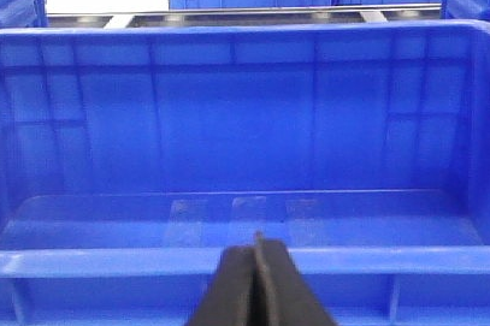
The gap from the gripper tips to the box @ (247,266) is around 1.8 cm.
